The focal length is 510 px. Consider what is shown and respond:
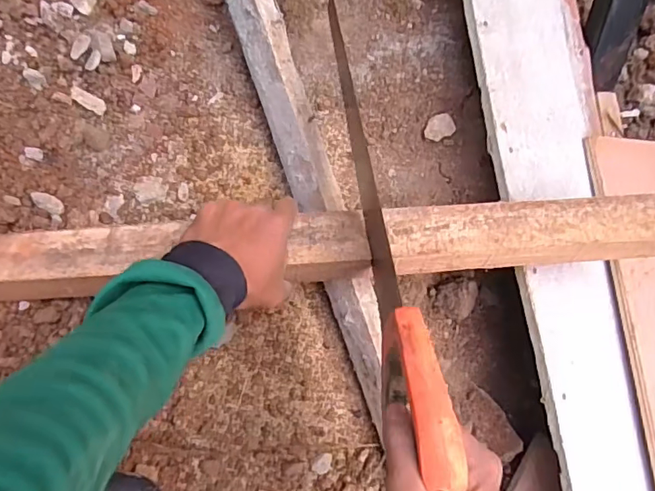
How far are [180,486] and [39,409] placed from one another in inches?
11.34

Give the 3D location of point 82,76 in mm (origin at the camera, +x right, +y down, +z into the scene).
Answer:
(-252, -174, 520)

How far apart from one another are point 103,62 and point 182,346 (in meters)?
0.343

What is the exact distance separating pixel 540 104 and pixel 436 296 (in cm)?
25.9

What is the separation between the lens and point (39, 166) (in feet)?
1.648

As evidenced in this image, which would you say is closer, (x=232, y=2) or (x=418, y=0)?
(x=232, y=2)

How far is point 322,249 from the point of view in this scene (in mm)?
467

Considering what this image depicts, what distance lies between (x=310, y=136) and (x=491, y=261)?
0.217 m

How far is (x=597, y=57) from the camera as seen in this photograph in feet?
2.438

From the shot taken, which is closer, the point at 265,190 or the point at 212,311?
the point at 212,311

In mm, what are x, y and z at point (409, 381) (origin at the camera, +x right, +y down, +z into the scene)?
(53, 88, 335)

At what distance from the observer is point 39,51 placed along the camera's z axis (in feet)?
1.667

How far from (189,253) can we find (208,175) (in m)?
0.170

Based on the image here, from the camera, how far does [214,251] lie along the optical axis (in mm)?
410

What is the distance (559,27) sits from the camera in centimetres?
65.5

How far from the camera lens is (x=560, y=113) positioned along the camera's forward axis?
24.99 inches

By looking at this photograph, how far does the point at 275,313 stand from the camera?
1.765 feet

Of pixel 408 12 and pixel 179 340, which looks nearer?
pixel 179 340

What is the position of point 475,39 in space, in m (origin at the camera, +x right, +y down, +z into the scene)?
(0.161, -0.225, 0.563)

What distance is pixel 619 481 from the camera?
60.0 cm

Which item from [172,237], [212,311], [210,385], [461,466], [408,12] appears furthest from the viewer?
[408,12]

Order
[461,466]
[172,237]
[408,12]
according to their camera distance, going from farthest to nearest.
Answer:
[408,12], [172,237], [461,466]

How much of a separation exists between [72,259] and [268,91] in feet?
0.823
